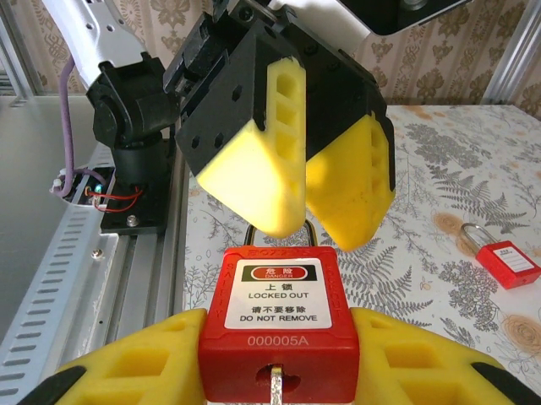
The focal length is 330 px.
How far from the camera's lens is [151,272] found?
1.076 feet

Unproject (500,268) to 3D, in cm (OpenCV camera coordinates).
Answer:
(23.6, 6.9, 33.8)

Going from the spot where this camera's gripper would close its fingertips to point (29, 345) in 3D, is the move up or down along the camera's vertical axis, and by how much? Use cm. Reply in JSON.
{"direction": "down", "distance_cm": 8.1}

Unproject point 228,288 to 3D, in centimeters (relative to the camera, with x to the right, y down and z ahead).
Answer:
(-1.3, 2.5, 9.5)

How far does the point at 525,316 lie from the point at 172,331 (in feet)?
1.188

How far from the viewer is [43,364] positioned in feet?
0.833

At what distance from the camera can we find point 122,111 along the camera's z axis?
1.073 feet

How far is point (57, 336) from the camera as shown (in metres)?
0.272

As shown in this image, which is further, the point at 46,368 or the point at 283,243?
the point at 283,243

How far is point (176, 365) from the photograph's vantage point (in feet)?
0.210

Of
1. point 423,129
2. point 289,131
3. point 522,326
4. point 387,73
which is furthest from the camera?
point 387,73

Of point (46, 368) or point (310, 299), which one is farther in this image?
point (46, 368)

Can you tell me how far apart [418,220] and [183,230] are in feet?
0.940

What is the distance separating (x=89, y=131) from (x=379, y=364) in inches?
23.33

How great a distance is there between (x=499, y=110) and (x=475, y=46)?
15.1cm

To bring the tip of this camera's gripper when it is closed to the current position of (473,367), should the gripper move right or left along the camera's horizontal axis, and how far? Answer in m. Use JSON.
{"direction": "right", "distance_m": 0.037}

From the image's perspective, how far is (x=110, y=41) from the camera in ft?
1.045

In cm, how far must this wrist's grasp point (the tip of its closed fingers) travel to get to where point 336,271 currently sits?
2.4

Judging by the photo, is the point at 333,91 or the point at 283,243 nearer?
the point at 333,91

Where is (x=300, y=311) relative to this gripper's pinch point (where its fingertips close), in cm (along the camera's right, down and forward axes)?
(0.6, -0.7, -0.8)

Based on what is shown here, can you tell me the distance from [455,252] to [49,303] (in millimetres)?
417

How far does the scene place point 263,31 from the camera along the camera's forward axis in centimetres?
12.1

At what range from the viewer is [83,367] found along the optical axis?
6.4 centimetres

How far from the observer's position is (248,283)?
0.097 m

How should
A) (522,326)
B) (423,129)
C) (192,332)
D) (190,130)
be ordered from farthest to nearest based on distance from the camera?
(423,129) → (522,326) → (190,130) → (192,332)

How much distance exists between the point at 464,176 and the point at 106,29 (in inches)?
19.79

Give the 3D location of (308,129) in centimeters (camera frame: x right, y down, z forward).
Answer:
(2.0, -3.9, 17.9)
